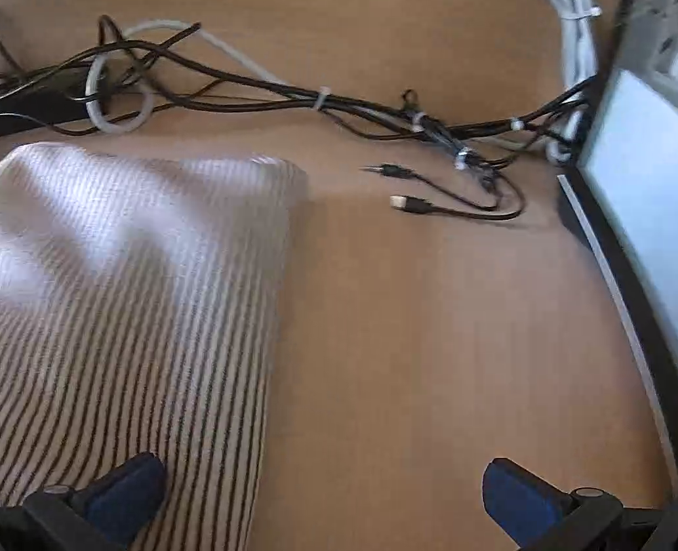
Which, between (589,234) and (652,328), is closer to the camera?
(652,328)

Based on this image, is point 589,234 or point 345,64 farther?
point 345,64

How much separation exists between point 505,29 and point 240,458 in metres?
0.387

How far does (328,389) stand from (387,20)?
0.311 metres

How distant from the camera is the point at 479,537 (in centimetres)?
14.9

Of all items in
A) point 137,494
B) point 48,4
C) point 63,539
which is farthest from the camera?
point 48,4

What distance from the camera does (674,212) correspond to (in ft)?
0.678

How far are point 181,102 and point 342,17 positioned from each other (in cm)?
15.3

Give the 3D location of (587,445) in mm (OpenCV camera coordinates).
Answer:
(112, 73, 184)

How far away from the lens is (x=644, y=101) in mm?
244

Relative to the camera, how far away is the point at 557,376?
21.3cm

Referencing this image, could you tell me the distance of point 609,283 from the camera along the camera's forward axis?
0.811 ft

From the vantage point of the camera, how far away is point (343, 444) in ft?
0.569

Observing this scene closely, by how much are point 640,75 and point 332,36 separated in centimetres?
24.2

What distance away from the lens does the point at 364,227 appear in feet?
0.932

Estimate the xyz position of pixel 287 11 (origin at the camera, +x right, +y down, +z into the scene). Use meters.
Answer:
(-0.041, -0.221, 0.356)

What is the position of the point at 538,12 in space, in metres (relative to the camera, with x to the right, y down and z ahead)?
(0.167, -0.227, 0.338)

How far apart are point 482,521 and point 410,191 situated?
22.7 centimetres

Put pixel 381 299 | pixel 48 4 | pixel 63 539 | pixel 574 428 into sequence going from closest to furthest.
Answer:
pixel 63 539 → pixel 574 428 → pixel 381 299 → pixel 48 4

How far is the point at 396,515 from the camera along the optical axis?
0.153 m

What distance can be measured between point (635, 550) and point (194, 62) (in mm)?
406

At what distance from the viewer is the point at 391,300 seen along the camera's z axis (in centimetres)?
23.9
